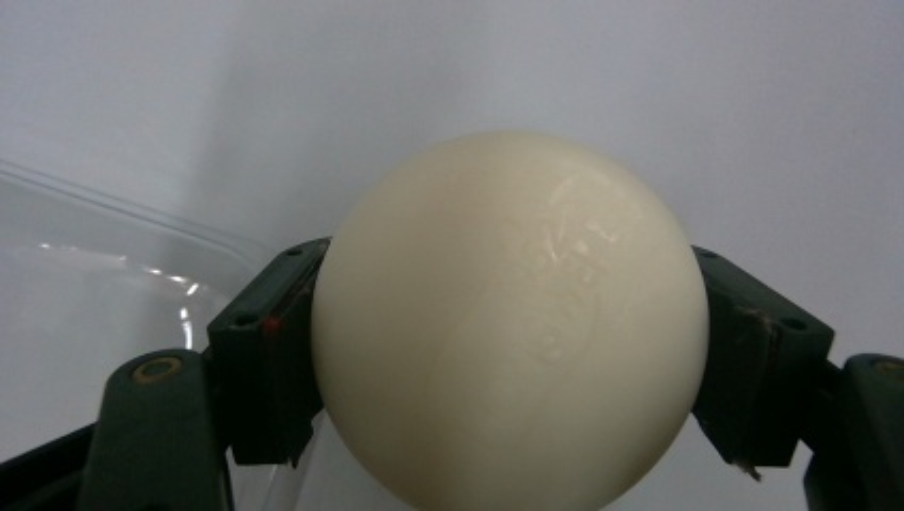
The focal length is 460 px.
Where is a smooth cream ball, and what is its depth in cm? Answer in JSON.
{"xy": [510, 294], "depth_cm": 6.6}
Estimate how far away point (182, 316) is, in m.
0.128
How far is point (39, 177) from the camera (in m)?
0.131
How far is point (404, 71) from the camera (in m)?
0.125
